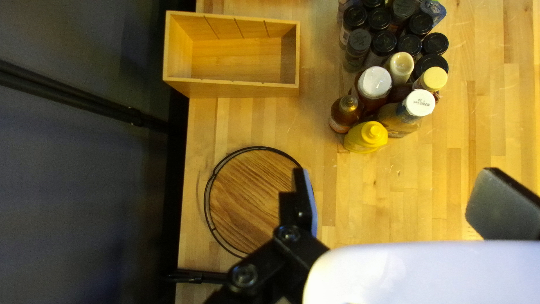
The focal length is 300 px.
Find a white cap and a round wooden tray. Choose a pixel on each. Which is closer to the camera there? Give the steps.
White cap: at (374, 84), depth ~ 51.1 cm
Round wooden tray: at (252, 175), depth ~ 65.4 cm
Depths: 51.1 < 65.4
Closer: white cap
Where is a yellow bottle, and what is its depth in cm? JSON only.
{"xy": [366, 136], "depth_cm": 51.7}
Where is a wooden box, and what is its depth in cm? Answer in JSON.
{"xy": [231, 56], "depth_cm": 70.1}
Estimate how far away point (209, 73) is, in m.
0.706
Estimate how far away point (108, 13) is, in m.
0.665
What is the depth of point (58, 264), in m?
0.548
